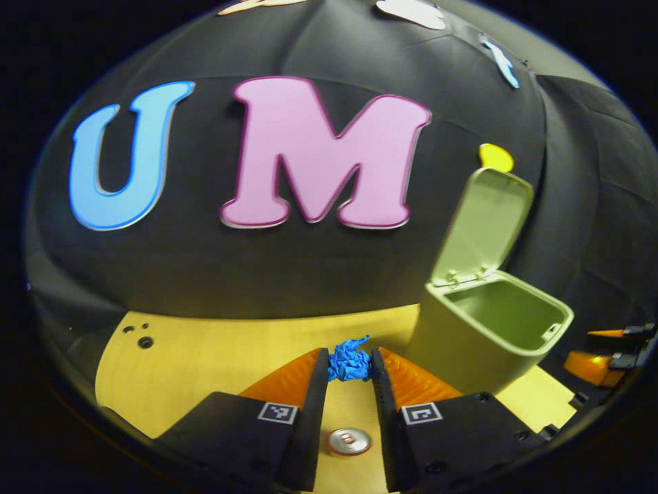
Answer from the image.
Quick one: depth of the crumpled paper @ 349,359 (cm)? Round it. Answer: 12 centimetres from the camera.
Depth ordering question: the spot at 441,202 in front of the square black-and-white tag @ 277,412 relative to the camera? Answer: No.
How far is the spot at 218,239 located from the spot at 292,136 (cm)? Round it. Answer: The distance is about 25 centimetres.
What's the camera's distance to the spot at 275,281 (cm)? Round it. Answer: Roughly 46 centimetres.
Work out how far the spot at 292,136 is from the camera's viewpoint. Answer in cm. Round it. Answer: Depth: 32 centimetres.
How far away does the spot at 359,322 sit from the point where this was shot (cm)? Round it. Answer: The depth is 58 centimetres.
what depth is the spot at 409,328 at
Answer in cm. Round it. Answer: I'd estimate 55 centimetres.
